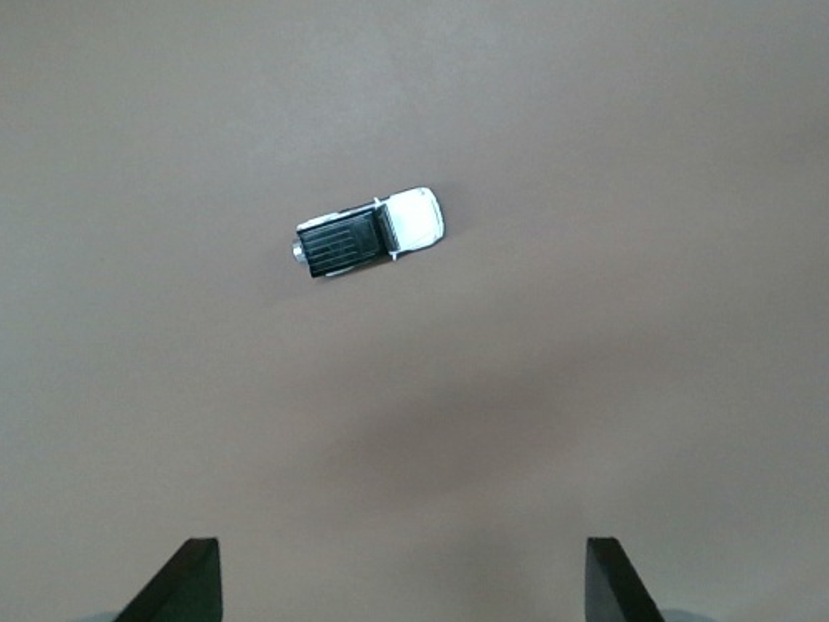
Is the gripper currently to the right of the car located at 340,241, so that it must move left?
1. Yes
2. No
1
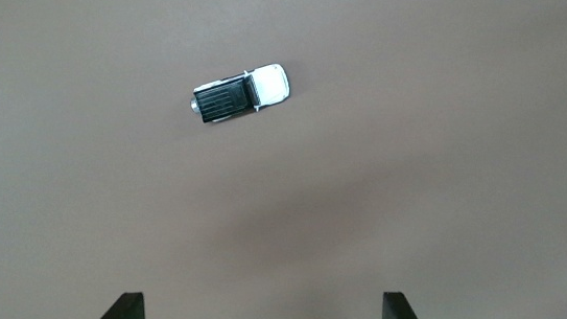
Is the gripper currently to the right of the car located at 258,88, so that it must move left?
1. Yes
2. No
1
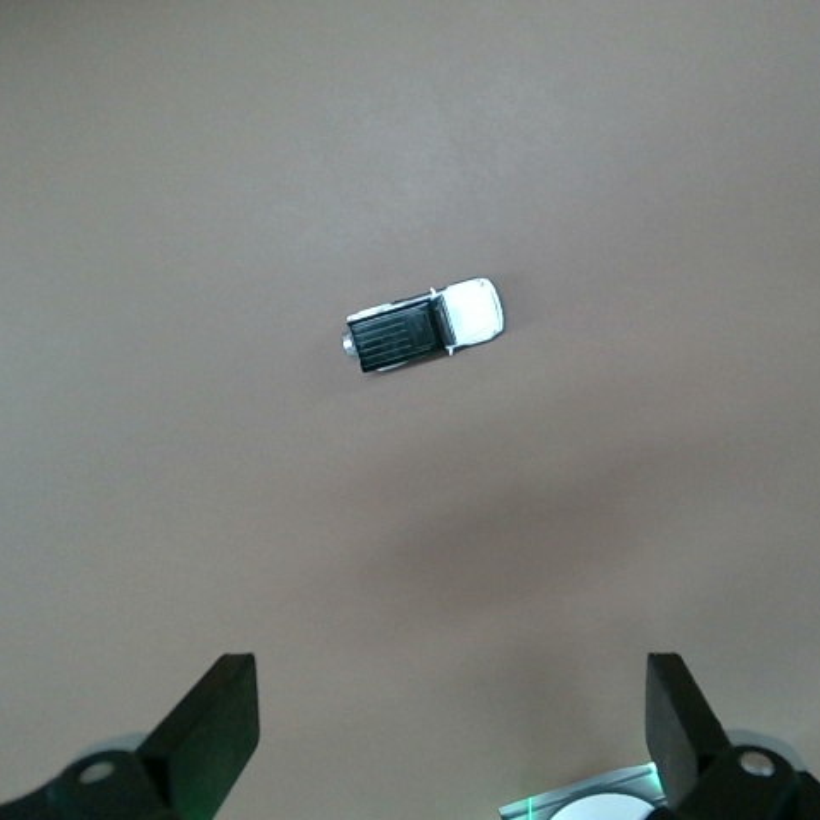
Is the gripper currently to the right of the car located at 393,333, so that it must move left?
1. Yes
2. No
1
